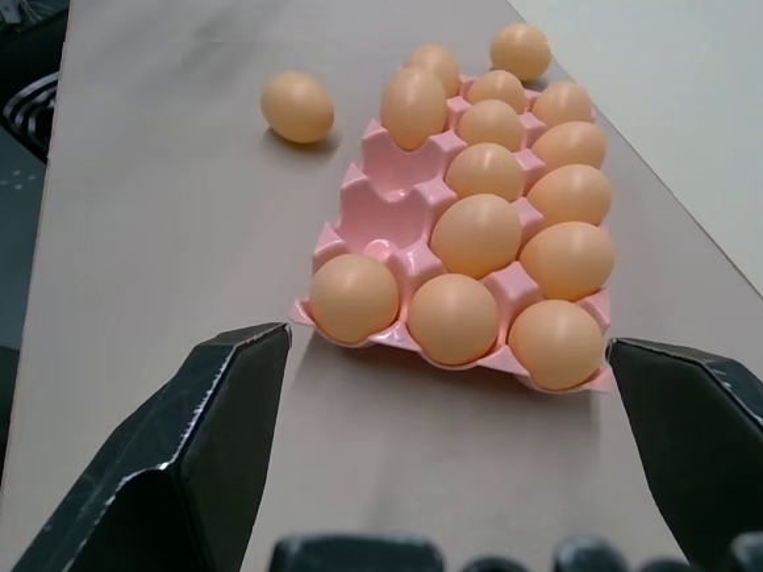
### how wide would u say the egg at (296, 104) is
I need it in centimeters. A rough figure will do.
4

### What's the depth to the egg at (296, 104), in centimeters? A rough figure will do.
30

